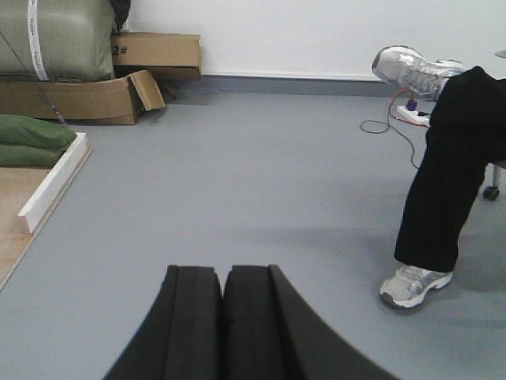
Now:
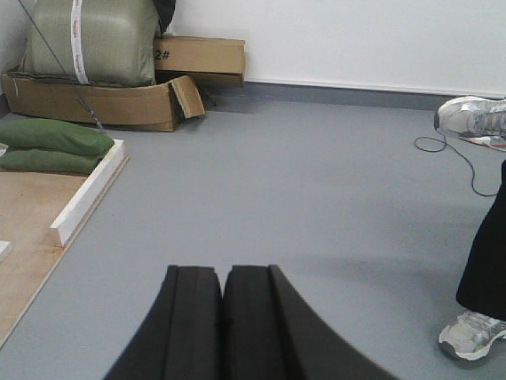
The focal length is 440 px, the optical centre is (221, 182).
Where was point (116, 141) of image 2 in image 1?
[79, 134]
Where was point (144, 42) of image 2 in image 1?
[101, 38]
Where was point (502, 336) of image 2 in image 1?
[435, 285]
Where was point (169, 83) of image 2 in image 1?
[128, 77]
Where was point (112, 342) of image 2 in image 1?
[84, 314]
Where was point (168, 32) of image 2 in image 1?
[124, 28]
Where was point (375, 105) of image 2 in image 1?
[325, 93]
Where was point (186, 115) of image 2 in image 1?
[147, 108]
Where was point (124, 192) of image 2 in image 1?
[89, 181]
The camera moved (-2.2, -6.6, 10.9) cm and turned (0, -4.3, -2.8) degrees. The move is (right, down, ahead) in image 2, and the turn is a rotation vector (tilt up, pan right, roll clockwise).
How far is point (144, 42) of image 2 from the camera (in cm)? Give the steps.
Match in image 1: (101, 38)
Lens distortion: small
Corrected for the turn = (101, 38) rotated by (0, 4.3, 2.8) degrees = (143, 36)
Shift in y = 36 - 42 = -6 px, too small to triangulate
Depth ≈ 215.6 cm
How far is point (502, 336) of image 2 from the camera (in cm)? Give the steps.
Match in image 1: (435, 285)
Lens distortion: small
Corrected for the turn = (435, 285) rotated by (0, 4.3, 2.8) degrees = (472, 301)
Shift in y = 301 - 336 = -35 px
Pixels from centre = 301 - 182 = 119 px
Depth = (focal length * move down - pixels from centre * move ahead) / shift = (440 * (-6.6) - 119 * 10.9) / (-35) = (-2904 - 1297.1) / (-35) = -4201.1 / (-35) = 120.0 cm
